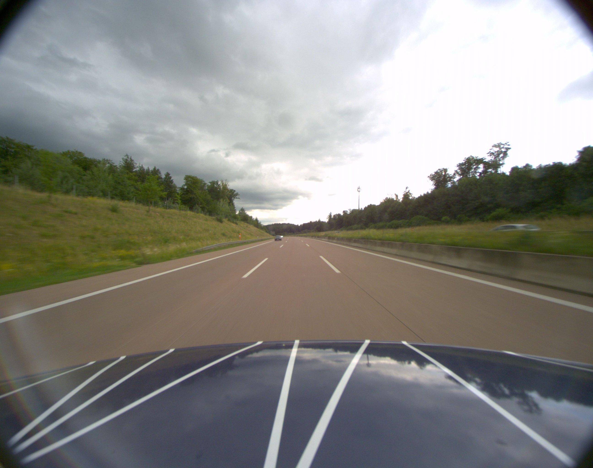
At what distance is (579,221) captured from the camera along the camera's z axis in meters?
23.9

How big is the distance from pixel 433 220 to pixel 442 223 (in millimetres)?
2764

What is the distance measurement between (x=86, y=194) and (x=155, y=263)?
28754 mm

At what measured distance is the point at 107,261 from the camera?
1340 centimetres

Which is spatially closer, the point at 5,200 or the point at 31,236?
the point at 31,236

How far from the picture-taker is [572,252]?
5134 millimetres

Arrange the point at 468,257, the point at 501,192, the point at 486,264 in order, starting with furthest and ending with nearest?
the point at 501,192 → the point at 468,257 → the point at 486,264

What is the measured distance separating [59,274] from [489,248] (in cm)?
1871

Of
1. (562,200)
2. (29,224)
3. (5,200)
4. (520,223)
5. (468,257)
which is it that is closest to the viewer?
(468,257)

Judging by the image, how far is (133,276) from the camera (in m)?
9.29

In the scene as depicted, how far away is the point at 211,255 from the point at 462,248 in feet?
56.8

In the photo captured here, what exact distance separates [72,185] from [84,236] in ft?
73.9

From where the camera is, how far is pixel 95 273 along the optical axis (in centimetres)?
960

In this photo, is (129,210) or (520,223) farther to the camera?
(520,223)

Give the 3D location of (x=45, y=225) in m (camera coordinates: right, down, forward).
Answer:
(-17.18, -0.74, 14.18)

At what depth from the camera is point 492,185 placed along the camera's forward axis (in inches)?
1904

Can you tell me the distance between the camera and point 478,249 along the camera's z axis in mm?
7561

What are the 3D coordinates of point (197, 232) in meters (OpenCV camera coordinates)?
(-16.40, -0.64, 34.18)

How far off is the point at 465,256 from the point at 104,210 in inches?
1237

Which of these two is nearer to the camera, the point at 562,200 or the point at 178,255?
the point at 178,255

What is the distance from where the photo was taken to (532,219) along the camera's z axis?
31.8m

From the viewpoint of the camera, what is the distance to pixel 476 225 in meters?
38.0

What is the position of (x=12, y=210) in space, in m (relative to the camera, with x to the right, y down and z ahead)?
(-19.36, -1.78, 14.14)
